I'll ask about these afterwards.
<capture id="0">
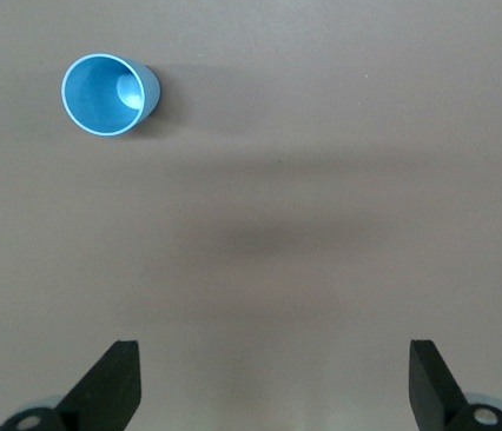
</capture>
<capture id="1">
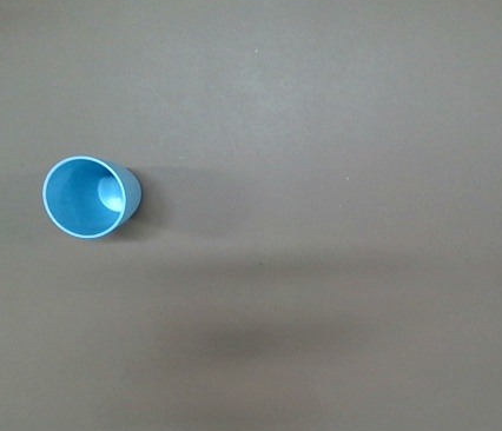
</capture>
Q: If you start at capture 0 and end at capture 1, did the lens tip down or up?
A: up
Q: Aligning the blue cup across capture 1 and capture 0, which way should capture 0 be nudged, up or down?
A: down
